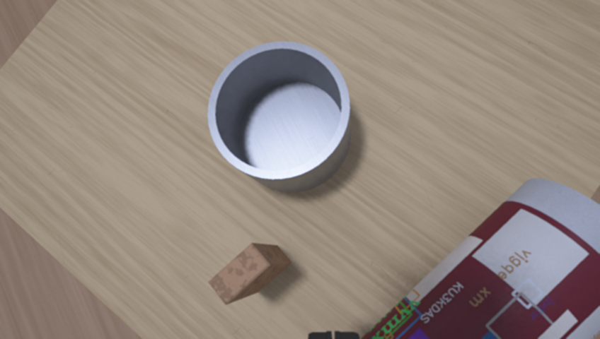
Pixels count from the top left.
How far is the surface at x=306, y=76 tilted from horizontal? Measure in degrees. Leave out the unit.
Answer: 89
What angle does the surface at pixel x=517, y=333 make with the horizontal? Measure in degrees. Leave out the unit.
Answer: 1
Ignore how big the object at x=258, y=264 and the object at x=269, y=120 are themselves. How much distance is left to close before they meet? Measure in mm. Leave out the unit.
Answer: 30
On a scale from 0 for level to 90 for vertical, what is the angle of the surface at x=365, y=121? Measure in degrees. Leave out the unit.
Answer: 0
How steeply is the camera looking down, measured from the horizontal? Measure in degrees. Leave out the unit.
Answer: 76
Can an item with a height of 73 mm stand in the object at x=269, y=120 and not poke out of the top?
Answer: no
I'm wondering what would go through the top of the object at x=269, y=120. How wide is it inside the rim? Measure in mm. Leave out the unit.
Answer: 61
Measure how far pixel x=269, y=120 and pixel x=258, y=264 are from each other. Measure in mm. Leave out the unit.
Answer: 96
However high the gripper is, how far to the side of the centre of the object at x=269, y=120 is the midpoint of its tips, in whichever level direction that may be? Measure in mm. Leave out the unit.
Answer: 100
